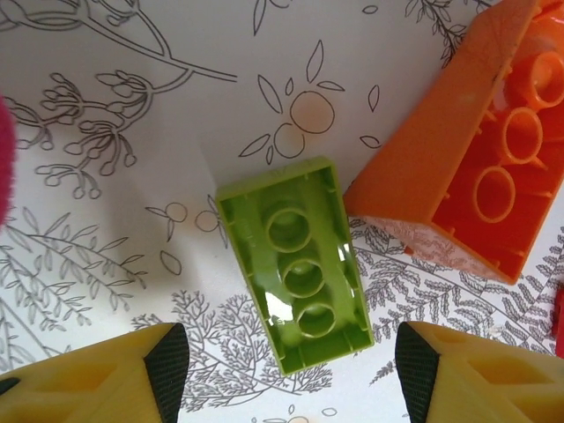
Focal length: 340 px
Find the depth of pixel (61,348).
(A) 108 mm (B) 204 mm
(A) 108 mm
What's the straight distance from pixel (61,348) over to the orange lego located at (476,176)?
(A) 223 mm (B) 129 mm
(B) 129 mm
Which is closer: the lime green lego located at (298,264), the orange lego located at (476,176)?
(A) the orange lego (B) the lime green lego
(A) the orange lego
